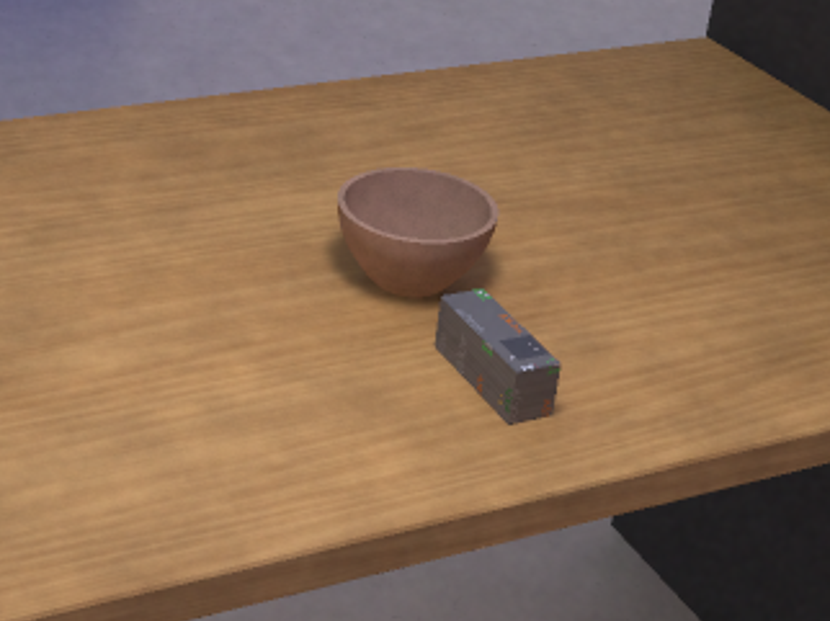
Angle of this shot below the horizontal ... 31 deg
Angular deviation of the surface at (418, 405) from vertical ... 90 deg
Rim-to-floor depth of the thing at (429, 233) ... 6 centimetres
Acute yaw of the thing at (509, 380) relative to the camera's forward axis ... 32 deg
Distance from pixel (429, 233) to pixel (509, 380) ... 20 centimetres
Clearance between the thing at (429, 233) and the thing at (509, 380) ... 3 centimetres
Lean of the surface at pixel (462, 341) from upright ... 1 deg
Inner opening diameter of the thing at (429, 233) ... 10 centimetres
